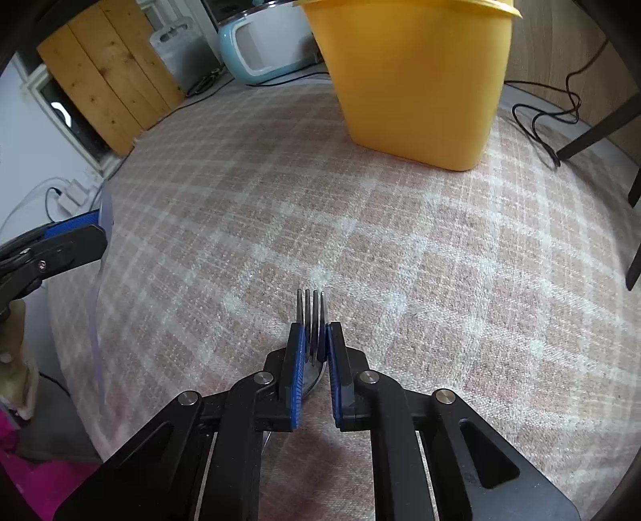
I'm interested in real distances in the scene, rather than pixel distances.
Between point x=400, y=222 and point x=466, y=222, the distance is 4.6 centimetres.
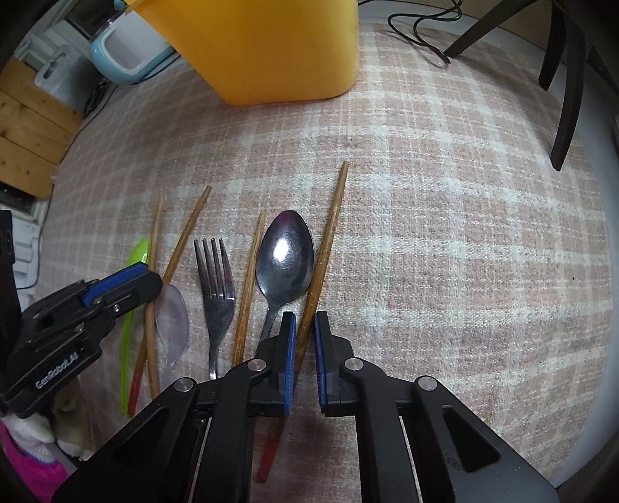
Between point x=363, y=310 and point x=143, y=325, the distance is 16.7 centimetres.
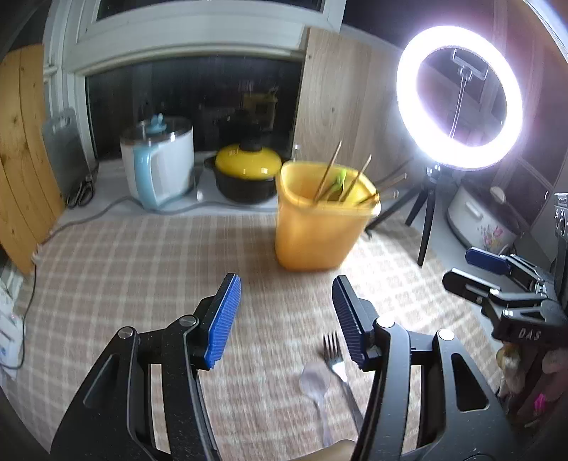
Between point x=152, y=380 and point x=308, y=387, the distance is 19.3 centimetres.
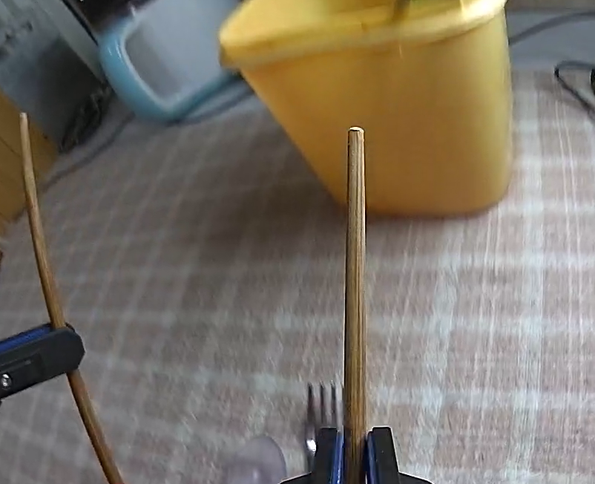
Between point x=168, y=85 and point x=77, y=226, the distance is 18.5 centimetres.
